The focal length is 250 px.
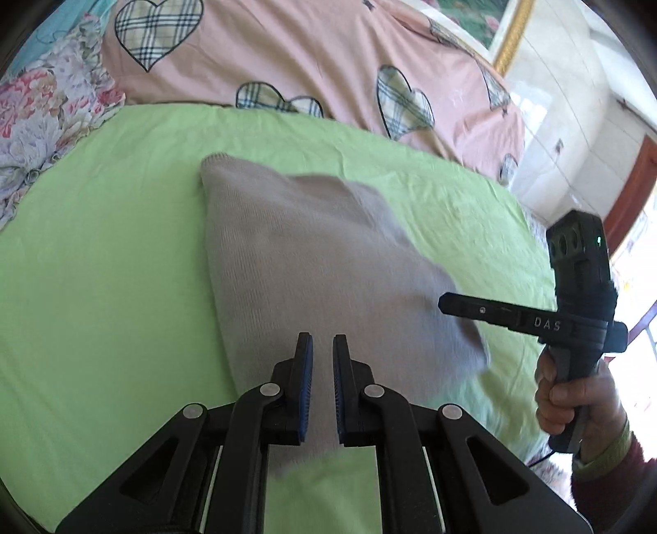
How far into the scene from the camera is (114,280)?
16.6 centimetres

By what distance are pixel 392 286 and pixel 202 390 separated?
0.164 m

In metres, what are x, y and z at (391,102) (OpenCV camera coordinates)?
(0.165, -0.422, 0.496)

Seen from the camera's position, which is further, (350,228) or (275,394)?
(350,228)

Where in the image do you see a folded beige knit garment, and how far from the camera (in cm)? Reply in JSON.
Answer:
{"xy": [311, 263], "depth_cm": 18.3}

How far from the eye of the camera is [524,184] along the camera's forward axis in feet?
3.528

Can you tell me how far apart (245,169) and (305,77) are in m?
0.328

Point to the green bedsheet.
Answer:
(102,287)

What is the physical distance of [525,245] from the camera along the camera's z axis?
1.843 ft

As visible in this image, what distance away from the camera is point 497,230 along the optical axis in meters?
0.527

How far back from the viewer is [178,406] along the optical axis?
131 millimetres

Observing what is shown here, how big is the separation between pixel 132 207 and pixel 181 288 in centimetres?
13.2

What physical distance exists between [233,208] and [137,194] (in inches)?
6.02

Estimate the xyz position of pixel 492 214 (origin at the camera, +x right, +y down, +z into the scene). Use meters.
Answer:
(0.483, -0.176, 0.596)

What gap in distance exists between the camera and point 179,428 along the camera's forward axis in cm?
5.5

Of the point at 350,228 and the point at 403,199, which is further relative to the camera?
the point at 403,199

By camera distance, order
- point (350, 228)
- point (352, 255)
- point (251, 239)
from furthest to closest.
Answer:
point (350, 228) > point (352, 255) > point (251, 239)

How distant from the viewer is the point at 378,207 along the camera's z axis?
293 millimetres

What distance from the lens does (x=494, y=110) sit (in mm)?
576
